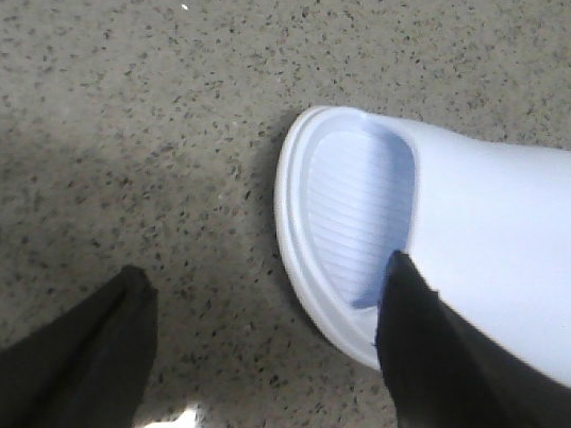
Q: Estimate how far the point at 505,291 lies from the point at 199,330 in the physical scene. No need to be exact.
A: 11 centimetres
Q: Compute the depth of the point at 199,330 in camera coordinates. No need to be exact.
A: 19 centimetres
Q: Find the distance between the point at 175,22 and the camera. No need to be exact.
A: 21 centimetres
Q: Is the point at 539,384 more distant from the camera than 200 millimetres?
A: No
